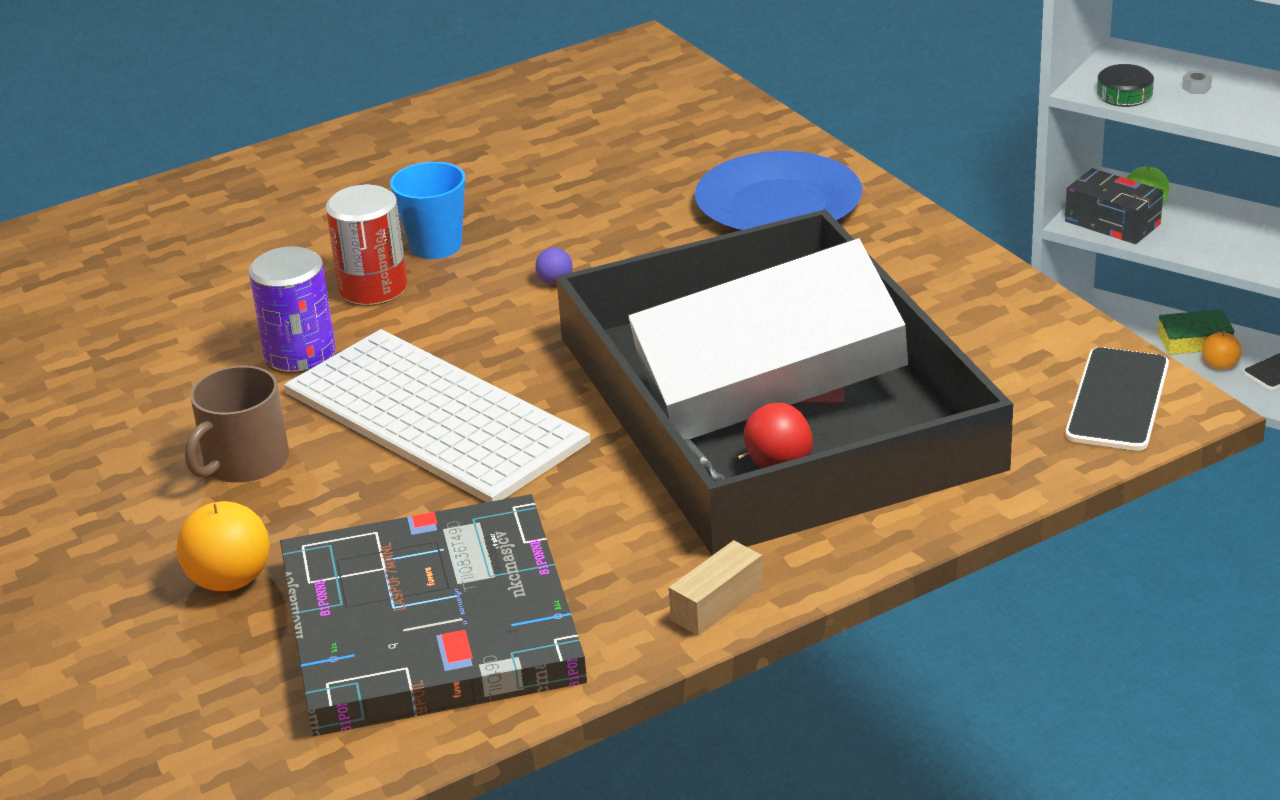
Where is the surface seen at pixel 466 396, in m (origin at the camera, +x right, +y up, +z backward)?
(-0.170, 0.003, -2.238)

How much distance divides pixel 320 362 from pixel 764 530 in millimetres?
542

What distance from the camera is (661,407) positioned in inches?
85.60

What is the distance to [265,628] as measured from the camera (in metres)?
1.99

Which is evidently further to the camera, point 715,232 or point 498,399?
point 715,232

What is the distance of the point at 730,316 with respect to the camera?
2.17m

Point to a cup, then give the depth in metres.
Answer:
[431, 207], 2.446 metres

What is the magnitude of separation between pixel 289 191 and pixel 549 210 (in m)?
0.31

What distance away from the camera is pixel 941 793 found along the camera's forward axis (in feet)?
9.80

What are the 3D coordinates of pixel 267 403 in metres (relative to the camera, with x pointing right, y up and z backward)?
(-0.350, -0.003, -2.140)

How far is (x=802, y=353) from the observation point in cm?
213.3

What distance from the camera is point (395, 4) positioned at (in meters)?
5.15

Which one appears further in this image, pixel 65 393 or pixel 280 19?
pixel 280 19

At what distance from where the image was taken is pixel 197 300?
2.45 metres

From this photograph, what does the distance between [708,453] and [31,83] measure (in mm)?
3168

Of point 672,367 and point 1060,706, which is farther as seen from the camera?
point 1060,706

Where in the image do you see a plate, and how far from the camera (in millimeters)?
(776, 188), 2573 millimeters

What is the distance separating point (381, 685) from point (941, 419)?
0.56 metres

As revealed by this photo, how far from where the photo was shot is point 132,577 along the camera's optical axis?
205.7 cm
